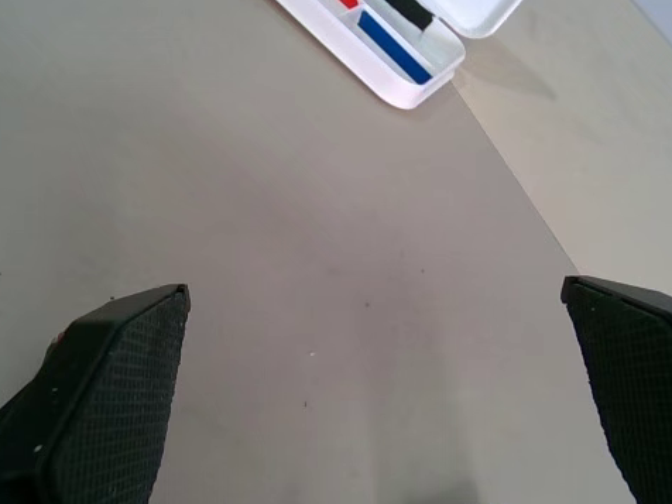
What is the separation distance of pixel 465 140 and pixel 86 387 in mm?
343

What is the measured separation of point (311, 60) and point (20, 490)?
303 millimetres

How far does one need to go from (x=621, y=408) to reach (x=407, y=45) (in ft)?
0.983

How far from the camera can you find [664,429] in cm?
7.2

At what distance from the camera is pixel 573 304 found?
0.098 metres

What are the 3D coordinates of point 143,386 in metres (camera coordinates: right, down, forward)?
(-0.028, 0.019, 0.079)

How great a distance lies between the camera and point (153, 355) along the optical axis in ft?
0.275

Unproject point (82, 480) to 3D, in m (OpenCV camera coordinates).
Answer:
(-0.028, 0.026, 0.061)

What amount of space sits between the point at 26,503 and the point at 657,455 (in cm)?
7.7

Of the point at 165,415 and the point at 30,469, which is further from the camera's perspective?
the point at 165,415

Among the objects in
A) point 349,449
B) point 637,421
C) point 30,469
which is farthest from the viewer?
point 349,449

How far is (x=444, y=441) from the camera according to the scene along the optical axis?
229 mm

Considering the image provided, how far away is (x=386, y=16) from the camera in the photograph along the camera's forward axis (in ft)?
1.189

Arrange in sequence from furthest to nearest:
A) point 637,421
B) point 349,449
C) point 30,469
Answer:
point 349,449 > point 637,421 > point 30,469

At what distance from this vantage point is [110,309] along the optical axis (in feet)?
0.266

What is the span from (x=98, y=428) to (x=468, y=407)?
0.653ft

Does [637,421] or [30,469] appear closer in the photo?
[30,469]

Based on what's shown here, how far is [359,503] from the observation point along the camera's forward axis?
0.656ft

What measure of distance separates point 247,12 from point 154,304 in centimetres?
27.1

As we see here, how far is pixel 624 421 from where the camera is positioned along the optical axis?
82 mm

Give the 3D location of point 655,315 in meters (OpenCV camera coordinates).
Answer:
(0.044, 0.009, 0.075)

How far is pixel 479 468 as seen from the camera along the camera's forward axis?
0.227 meters
